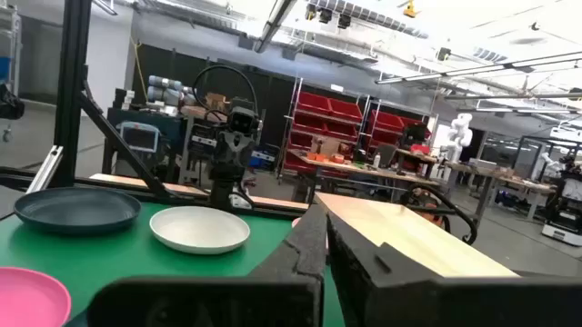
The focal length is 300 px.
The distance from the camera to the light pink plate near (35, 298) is 32.5 cm.
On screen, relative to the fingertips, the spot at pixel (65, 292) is lower.
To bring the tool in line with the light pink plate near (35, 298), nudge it left.
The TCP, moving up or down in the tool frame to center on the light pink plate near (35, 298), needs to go 19.8 cm down.
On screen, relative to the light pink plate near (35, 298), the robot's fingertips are higher.
